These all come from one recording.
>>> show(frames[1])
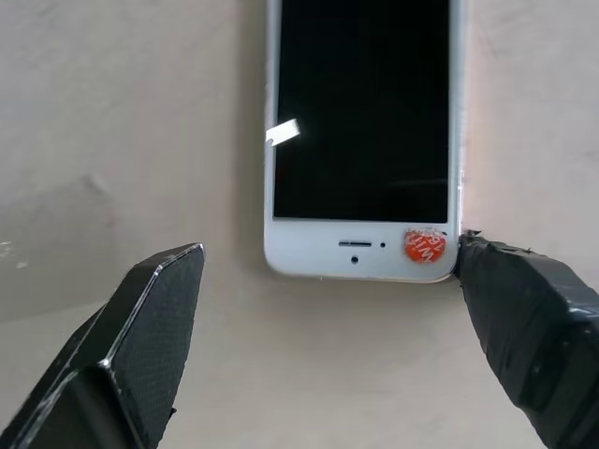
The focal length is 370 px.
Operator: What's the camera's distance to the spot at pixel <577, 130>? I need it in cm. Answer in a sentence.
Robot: I'd say 9.4 centimeters.
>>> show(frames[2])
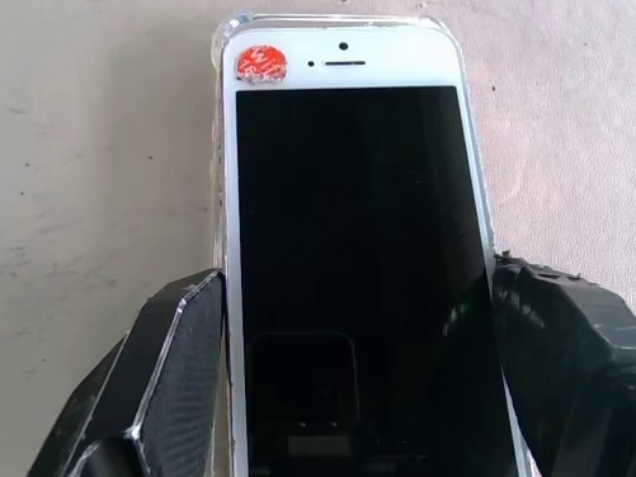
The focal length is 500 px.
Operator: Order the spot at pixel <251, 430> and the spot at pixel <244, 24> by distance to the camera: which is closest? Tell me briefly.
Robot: The spot at pixel <251, 430>.
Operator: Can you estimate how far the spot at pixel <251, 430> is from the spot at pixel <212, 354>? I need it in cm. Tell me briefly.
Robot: 1.6 centimeters or so.
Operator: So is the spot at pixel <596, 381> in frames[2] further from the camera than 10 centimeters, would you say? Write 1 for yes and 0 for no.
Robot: 0
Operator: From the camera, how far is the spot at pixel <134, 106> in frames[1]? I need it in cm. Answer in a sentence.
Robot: The depth is 13.0 centimeters.
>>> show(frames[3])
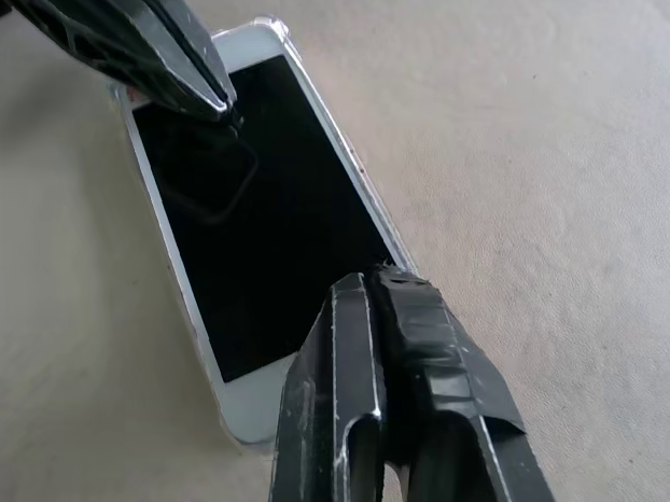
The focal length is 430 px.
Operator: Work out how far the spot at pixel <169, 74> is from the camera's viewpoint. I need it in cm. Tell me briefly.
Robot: 11.0 centimeters or so.
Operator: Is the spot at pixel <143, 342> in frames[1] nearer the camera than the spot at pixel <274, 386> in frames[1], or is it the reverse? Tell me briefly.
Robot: Closer: the spot at pixel <143, 342> in frames[1]
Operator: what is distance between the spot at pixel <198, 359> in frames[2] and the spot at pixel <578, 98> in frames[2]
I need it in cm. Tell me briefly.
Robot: Approximately 11.7 centimeters.
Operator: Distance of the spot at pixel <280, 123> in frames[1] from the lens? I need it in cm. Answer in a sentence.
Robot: I'd say 11.2 centimeters.
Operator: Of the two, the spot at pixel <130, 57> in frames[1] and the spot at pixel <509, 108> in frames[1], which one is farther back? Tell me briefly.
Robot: Probably the spot at pixel <130, 57> in frames[1].
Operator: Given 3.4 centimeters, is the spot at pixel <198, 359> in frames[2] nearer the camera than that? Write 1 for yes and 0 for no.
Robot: 0
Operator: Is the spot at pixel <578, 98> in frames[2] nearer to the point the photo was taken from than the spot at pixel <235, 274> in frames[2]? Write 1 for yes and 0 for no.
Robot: 0
